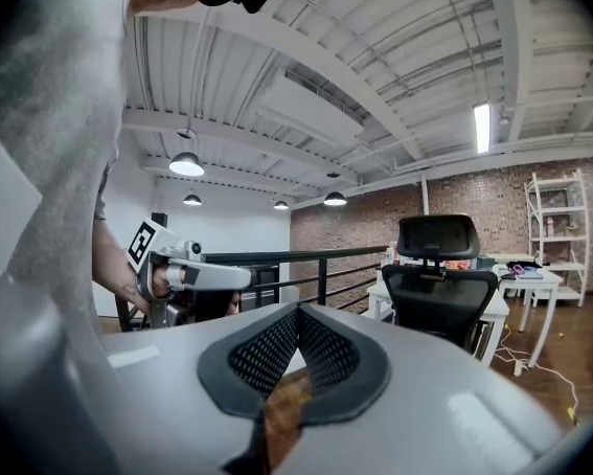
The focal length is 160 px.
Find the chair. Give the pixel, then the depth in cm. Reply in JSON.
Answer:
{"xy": [440, 284], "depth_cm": 50.2}

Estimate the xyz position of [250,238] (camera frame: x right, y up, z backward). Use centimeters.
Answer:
(-189.5, -2.9, -638.0)

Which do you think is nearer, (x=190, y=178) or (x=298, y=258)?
(x=298, y=258)

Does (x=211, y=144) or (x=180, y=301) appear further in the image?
(x=211, y=144)

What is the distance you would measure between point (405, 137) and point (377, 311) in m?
2.863

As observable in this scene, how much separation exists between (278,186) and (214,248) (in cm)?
333.5

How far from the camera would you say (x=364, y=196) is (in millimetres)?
4299

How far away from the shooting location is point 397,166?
301.3cm

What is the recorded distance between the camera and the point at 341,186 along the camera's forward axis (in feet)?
16.998

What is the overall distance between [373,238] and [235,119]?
4.170m

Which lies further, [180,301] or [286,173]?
[286,173]

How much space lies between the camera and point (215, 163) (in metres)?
3.818

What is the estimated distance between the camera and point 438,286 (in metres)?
0.512

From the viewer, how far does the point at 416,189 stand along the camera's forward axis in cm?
306.3

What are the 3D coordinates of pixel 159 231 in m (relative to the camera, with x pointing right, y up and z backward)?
(-0.177, 0.005, -0.168)

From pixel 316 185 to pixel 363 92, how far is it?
428.4 cm

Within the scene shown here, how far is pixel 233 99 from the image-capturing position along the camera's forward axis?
1733 mm

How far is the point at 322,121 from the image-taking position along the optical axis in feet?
6.248
